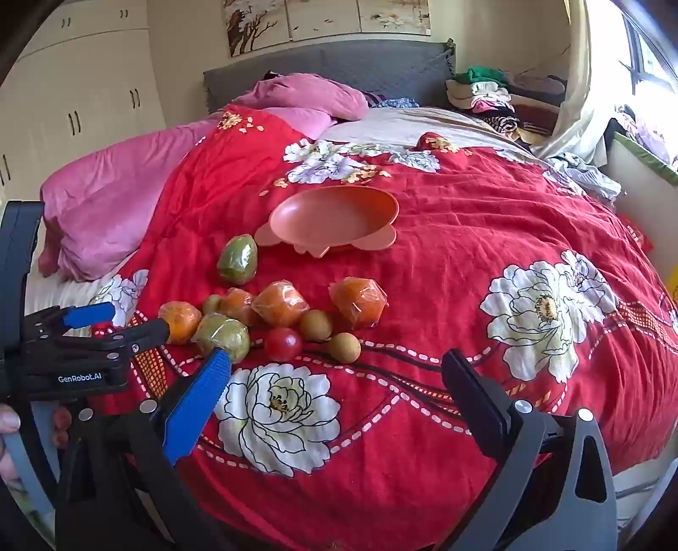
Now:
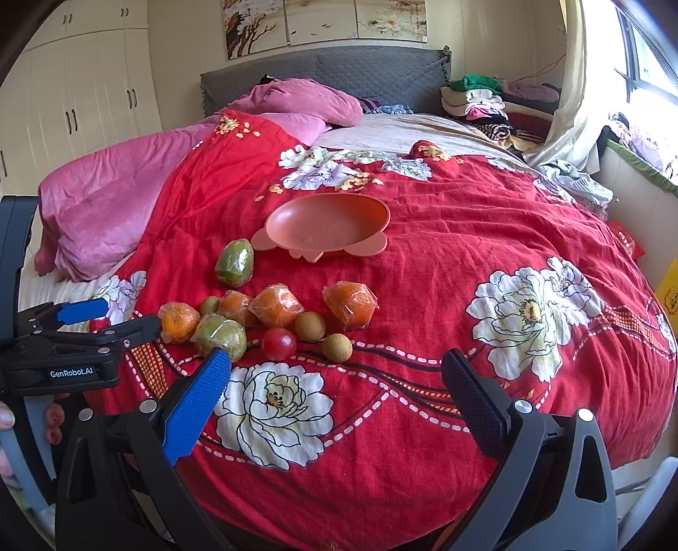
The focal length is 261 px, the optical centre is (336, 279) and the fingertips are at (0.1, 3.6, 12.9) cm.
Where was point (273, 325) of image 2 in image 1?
[278, 324]
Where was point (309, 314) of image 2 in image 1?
[314, 312]
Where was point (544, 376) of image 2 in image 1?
[561, 376]
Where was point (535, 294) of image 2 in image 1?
[550, 290]
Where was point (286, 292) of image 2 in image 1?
[290, 289]
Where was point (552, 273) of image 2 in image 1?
[567, 267]
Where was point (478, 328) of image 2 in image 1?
[492, 326]
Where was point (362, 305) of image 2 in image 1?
[371, 302]
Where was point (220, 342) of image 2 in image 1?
[220, 343]
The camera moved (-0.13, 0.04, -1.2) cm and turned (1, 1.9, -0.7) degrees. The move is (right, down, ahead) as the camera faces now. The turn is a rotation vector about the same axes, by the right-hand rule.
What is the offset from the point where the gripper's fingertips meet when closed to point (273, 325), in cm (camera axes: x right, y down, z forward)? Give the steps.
In image 1: (278, 324)
Lens distortion: small
With the camera's turn undone = (278, 324) rotated by (-1, -1.9, 0.7) degrees = (268, 328)
Shift in x = 268 − 273 = -5 px, too small to triangulate
Depth ≈ 21.4 cm
Right of the camera ≈ -5.3 cm
Down from the camera ≈ 3.9 cm
From the fingertips = (right, down, depth) − fingertips = (-5.3, 3.9, 21.4) − (0.1, 3.6, 12.9) = (-5.4, 0.3, 8.5) cm
Between the fingers? no
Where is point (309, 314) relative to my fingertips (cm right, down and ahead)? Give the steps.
In image 1: (314, 312)
Lens distortion: small
With the camera's turn undone = (314, 312) rotated by (-1, -1.9, 0.7) degrees = (305, 316)
Shift in x = 305 − 309 = -4 px, too small to triangulate
Depth ≈ 21.9 cm
Right of the camera = (x − centre x) × depth ÷ focal length = (309 − 336) × 21.9 ÷ 261 = -2.3 cm
Down from the camera = (y − centre y) × depth ÷ focal length = (314 − 279) × 21.9 ÷ 261 = 2.9 cm
From the fingertips = (right, down, depth) − fingertips = (-2.3, 2.9, 21.9) − (0.1, 3.6, 12.9) = (-2.4, -0.7, 9.0) cm
Between the fingers? no
